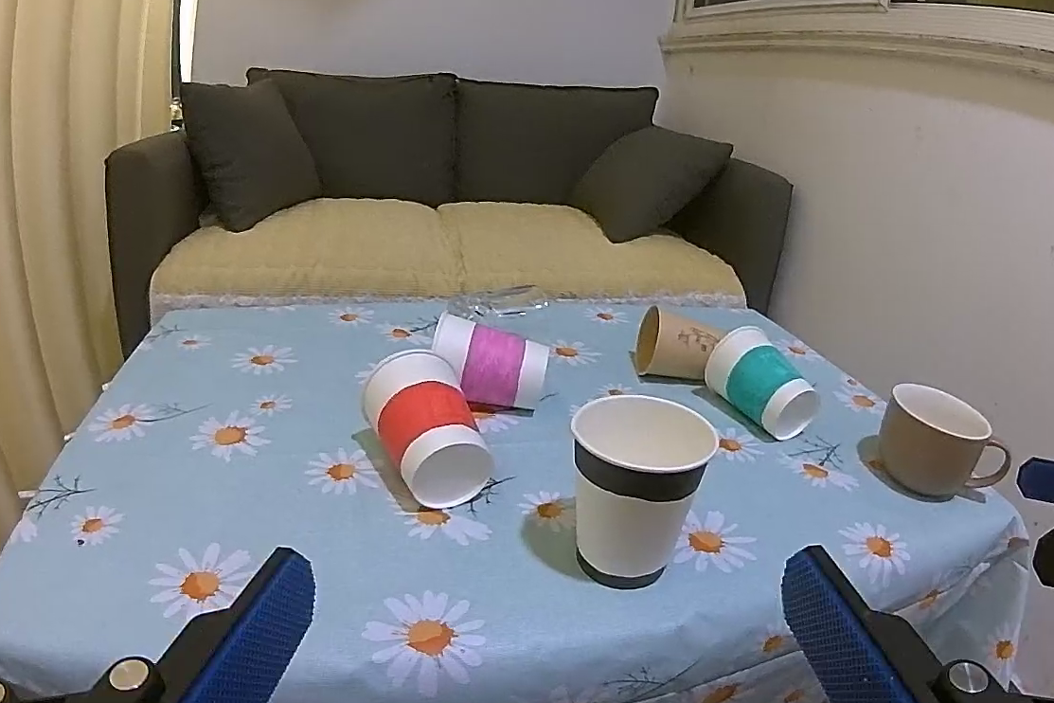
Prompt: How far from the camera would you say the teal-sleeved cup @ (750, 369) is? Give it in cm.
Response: about 48.5 cm

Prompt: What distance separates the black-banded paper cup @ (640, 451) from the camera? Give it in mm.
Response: about 283 mm

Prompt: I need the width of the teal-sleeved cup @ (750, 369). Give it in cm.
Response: about 6.2 cm

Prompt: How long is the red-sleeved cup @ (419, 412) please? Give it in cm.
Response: about 10.8 cm

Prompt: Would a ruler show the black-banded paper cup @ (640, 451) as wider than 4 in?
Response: no

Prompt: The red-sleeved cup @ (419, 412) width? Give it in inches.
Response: about 2.3 in

